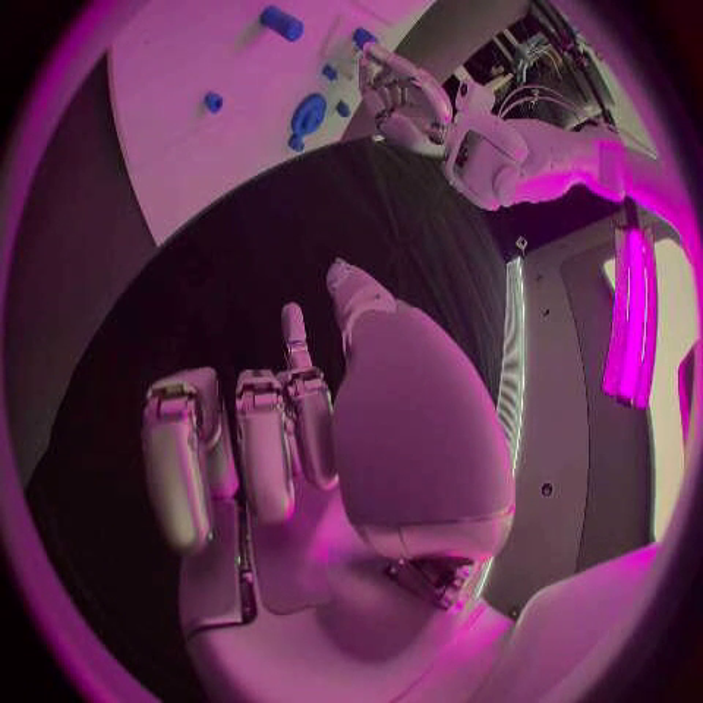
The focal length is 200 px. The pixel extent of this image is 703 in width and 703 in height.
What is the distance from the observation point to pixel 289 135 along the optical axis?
0.727 feet

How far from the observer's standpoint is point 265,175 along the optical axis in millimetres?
261

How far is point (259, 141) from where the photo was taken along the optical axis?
0.621 feet

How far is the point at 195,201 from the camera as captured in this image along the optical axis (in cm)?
17.6

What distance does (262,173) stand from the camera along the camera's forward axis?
25.1cm

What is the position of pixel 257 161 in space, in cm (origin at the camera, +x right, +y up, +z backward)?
(-13.0, 22.1, -21.8)

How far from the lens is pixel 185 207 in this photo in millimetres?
167

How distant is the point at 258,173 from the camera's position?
0.24 metres

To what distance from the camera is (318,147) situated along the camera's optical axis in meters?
0.31
